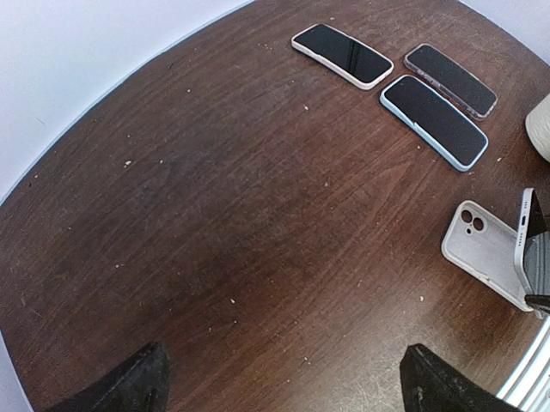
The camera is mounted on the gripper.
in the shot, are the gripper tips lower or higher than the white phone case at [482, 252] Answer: lower
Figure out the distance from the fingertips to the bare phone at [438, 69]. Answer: 44.6 centimeters
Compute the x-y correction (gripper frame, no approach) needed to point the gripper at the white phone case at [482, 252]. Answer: 22.4 centimeters right, then 6.5 centimeters down
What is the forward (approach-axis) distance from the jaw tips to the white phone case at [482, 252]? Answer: 17.0 centimeters
